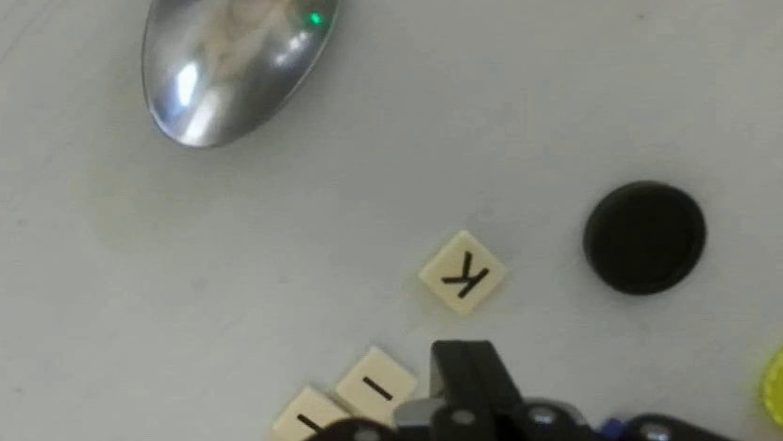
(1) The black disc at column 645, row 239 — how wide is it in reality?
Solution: 3.2 cm.
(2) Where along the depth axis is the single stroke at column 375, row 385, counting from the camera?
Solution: 20.9 cm.
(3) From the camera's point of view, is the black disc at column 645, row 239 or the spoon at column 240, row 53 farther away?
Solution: The black disc.
